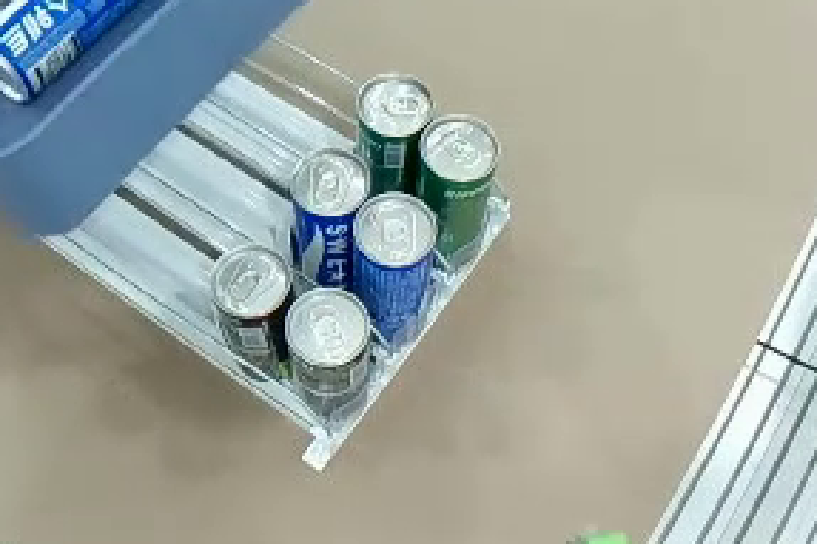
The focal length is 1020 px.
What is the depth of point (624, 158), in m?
0.81
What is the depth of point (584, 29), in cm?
86.9
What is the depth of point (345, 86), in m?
0.85
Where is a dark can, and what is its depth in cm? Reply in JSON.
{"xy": [456, 155], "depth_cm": 65.2}
